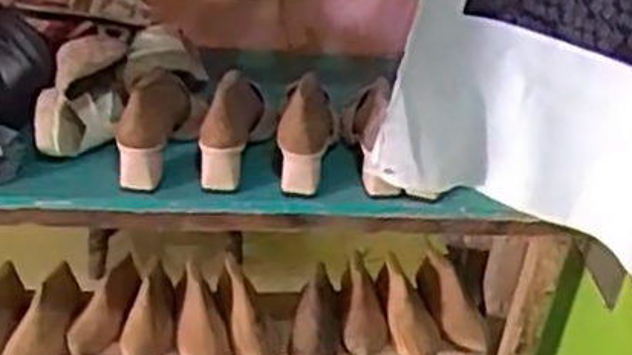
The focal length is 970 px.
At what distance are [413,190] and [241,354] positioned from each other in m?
0.443

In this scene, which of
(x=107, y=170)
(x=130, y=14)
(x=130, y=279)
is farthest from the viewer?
(x=130, y=279)

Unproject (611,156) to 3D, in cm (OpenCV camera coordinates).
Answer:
(37.4, -2.6, 121.9)

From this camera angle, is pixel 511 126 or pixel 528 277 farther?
pixel 528 277

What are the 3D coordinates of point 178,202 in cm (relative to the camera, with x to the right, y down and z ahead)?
(-17.1, 3.2, 121.1)

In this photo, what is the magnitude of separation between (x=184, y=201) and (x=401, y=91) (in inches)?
11.91

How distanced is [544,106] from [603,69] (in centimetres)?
8.4

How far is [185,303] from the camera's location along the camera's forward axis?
5.106 feet

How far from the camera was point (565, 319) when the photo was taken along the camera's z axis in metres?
1.353

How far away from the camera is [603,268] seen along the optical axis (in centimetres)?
126.0

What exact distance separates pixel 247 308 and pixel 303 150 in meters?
0.414

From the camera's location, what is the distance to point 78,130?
1.264 metres

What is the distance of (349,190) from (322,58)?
1.309 ft

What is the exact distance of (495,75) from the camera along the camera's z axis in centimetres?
121.5

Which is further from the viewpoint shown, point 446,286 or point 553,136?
point 446,286

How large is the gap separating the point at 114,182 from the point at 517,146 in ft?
1.674

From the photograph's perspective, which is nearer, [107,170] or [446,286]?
[107,170]

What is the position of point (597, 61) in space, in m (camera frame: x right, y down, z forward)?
(0.347, -0.142, 1.195)

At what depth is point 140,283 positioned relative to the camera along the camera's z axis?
1.580 meters

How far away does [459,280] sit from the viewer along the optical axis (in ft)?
5.349

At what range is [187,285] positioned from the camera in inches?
62.11

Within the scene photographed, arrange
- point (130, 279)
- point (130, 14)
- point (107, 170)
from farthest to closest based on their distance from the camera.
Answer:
point (130, 279) → point (130, 14) → point (107, 170)

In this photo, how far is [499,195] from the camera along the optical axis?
1.260 m
